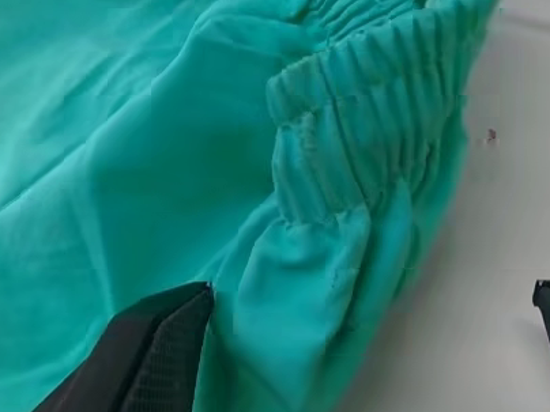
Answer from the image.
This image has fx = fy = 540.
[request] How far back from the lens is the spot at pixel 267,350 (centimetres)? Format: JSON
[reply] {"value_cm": 8.5}
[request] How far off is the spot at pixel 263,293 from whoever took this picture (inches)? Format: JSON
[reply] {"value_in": 3.5}
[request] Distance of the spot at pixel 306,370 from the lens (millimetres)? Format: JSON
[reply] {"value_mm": 82}
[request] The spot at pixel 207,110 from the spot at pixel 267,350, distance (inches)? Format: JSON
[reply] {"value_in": 2.0}
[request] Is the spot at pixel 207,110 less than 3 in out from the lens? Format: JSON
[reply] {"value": false}
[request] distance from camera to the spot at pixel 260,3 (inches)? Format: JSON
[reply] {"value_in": 4.9}
